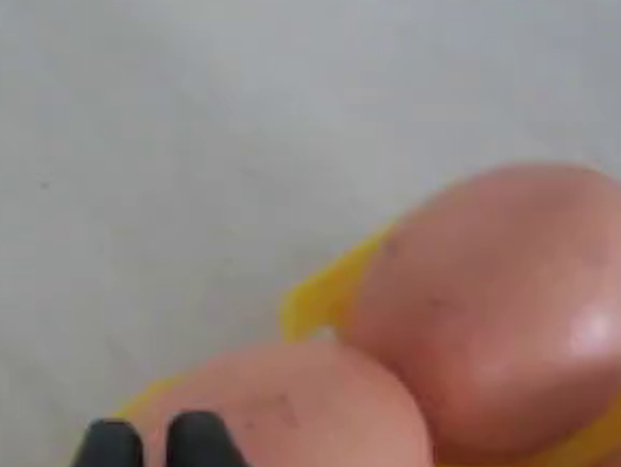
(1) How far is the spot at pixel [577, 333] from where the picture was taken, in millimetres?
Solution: 160 mm
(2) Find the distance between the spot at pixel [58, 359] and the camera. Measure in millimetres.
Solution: 209 mm
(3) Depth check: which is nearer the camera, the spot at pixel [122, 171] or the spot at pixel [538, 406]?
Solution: the spot at pixel [538, 406]
